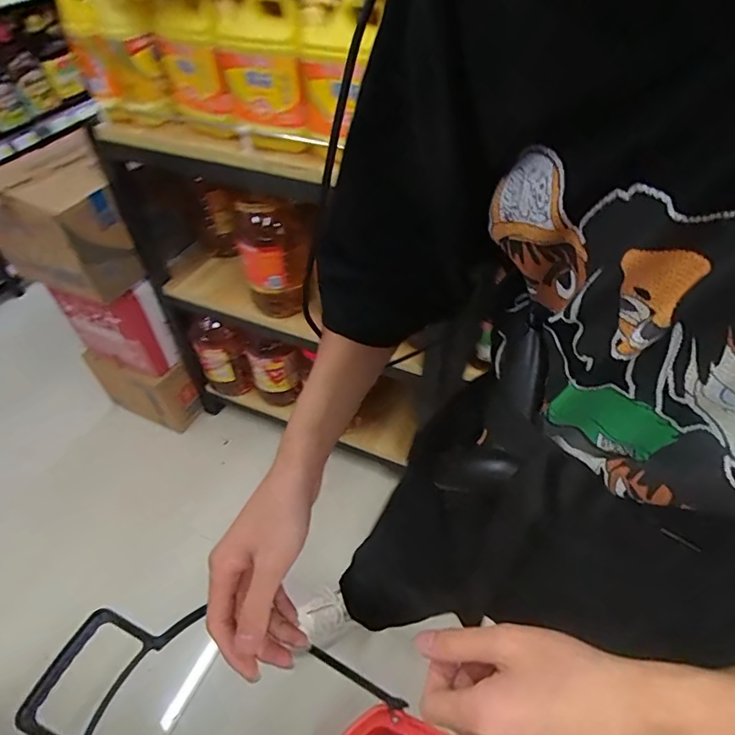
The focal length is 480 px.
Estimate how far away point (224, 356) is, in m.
1.305
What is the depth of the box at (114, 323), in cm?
130.4
